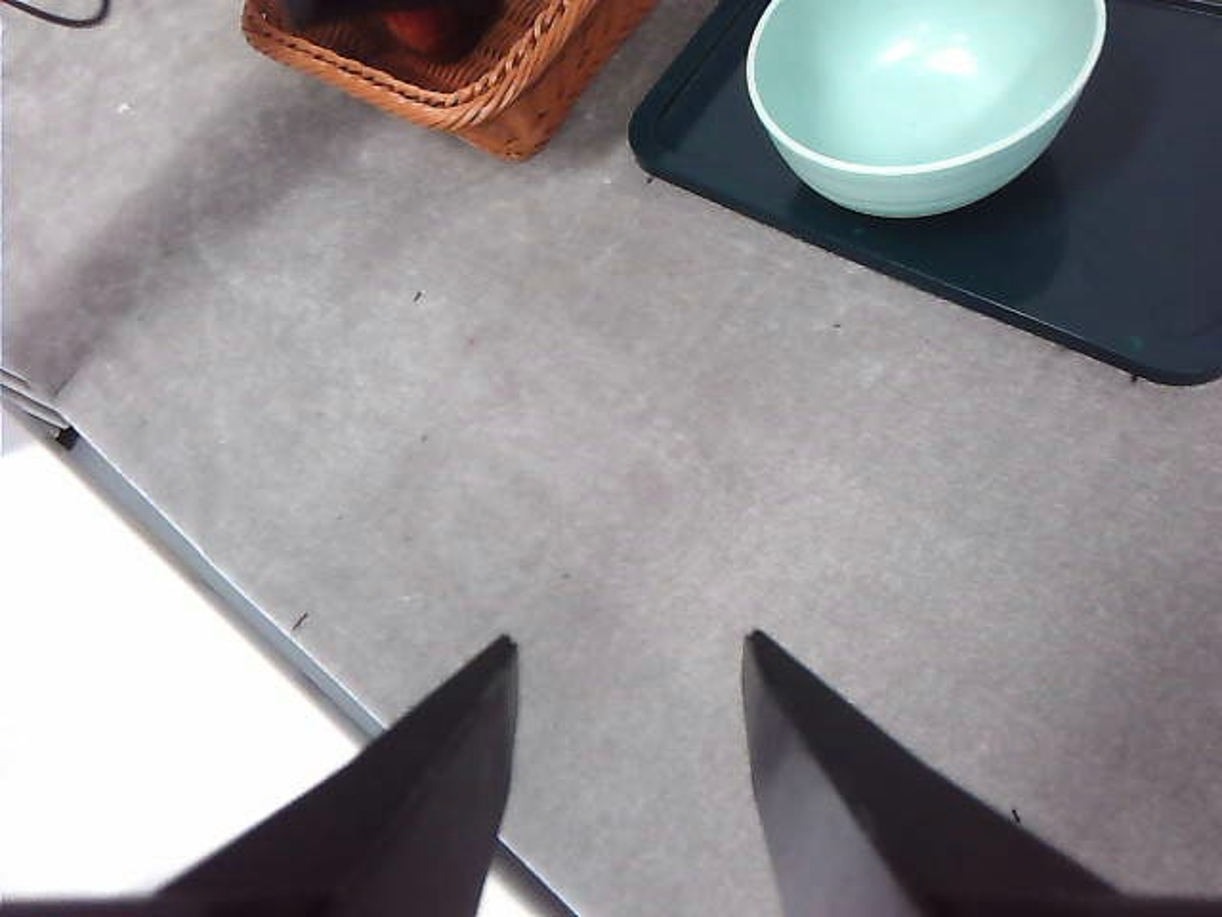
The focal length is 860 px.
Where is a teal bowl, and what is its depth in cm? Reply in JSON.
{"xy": [905, 106], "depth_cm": 36.4}
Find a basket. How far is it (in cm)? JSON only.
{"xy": [506, 96], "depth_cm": 36.0}
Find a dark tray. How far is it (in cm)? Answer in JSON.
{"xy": [1096, 253], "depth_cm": 31.4}
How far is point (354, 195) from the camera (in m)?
0.454
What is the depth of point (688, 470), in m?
0.332
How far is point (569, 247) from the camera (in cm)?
39.5
